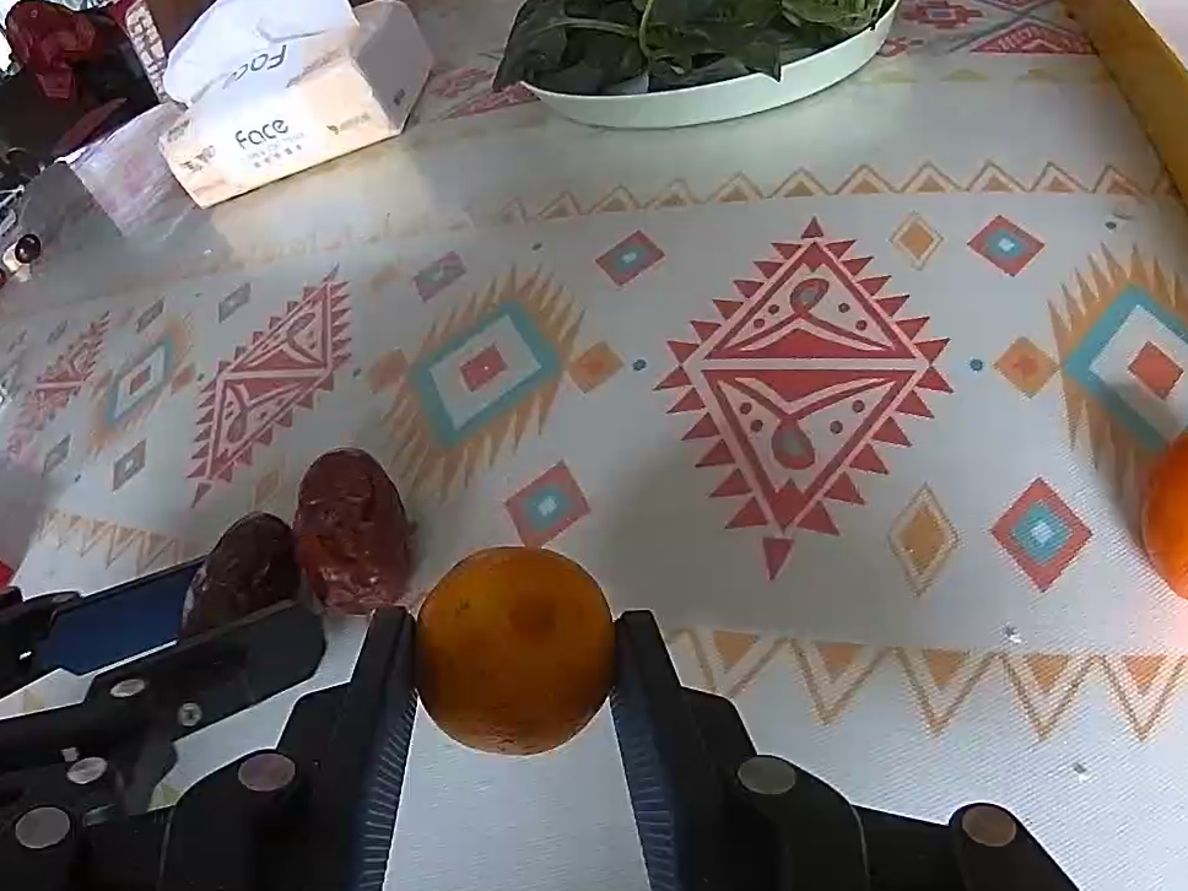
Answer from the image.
Suppose a gap were cut just big enough for the tissue box near [260, 120] to drop through. Could the small orange near [513, 641] be dropped through it?
Yes
Suppose the tissue box near [260, 120] exactly fills one box and the small orange near [513, 641] exactly fills another. Which box holds the tissue box near [260, 120], the smaller box or the bigger box?
The bigger box
